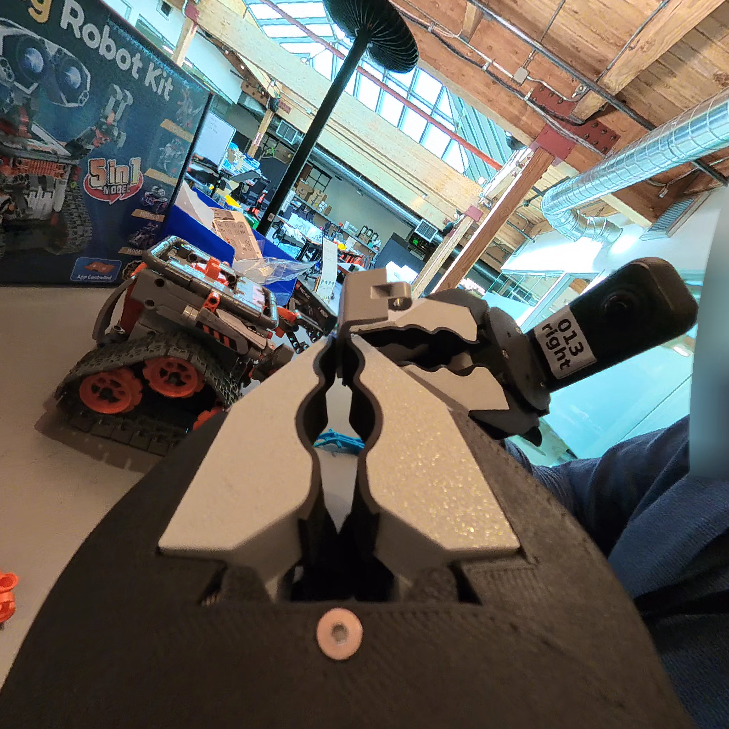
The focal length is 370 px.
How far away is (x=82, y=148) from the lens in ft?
0.958

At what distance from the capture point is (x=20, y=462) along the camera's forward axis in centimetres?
18.8

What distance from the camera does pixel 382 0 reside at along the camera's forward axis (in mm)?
1197

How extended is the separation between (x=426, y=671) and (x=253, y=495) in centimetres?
4.1

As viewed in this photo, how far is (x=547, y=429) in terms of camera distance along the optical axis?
3.755 meters

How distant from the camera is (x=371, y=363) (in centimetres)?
11.3

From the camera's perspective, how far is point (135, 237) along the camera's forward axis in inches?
15.21

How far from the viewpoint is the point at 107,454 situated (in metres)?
0.224

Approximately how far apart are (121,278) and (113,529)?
42.7 cm

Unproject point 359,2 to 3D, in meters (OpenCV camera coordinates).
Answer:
(-0.024, -1.167, 1.254)

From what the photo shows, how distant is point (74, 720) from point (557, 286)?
5.330 meters

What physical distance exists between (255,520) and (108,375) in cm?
22.0

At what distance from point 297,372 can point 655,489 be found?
1.145 feet

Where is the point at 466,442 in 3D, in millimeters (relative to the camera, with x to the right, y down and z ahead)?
(23, 19, 86)

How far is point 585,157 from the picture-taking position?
3674mm

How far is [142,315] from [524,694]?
0.899 ft

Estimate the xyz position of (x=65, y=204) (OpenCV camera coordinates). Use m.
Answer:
(-0.253, -0.133, 0.302)

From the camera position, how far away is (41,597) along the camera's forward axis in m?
0.147
